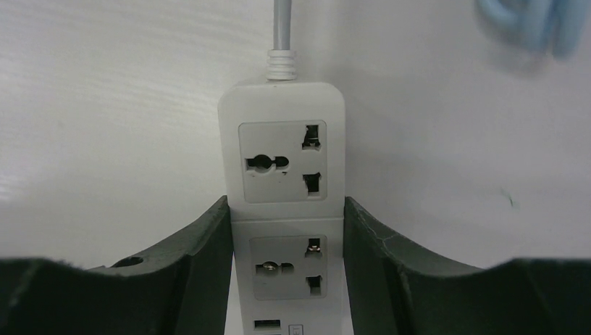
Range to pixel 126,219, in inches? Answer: Somewhere near 7.2 inches.
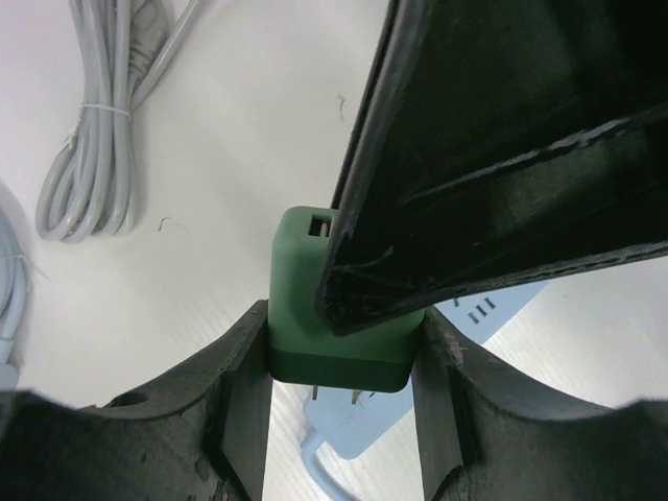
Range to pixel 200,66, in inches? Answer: Somewhere near 11.4 inches.
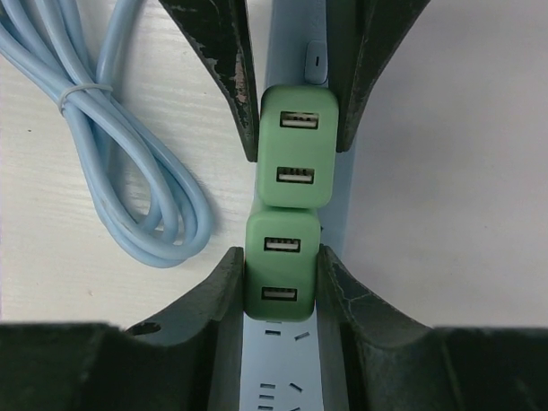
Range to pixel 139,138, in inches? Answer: Somewhere near 7.2 inches.
